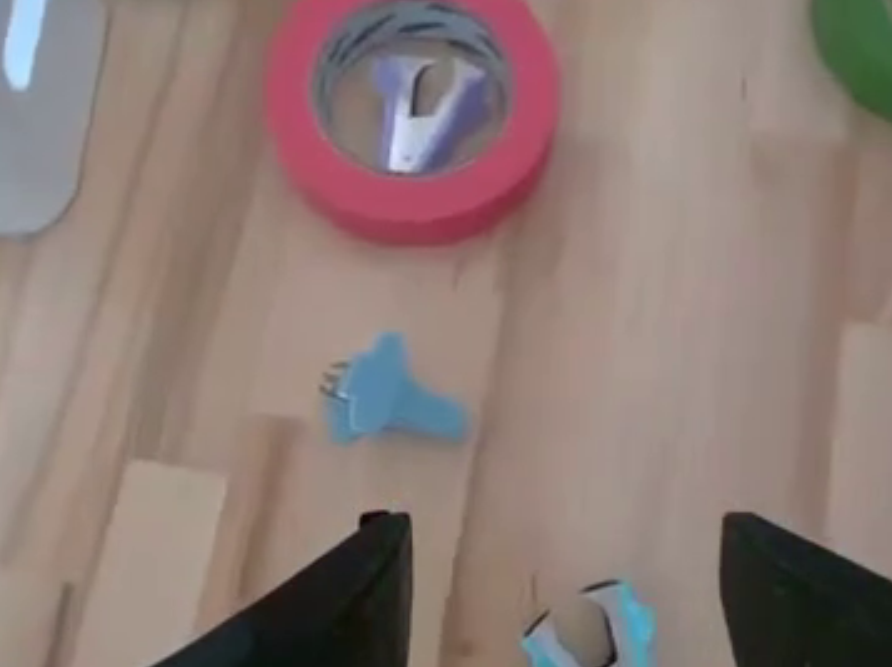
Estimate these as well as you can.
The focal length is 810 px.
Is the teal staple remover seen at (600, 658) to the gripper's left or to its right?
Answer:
right
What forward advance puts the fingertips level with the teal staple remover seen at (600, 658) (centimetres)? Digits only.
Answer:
16.0
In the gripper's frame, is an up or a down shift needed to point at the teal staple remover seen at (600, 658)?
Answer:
down
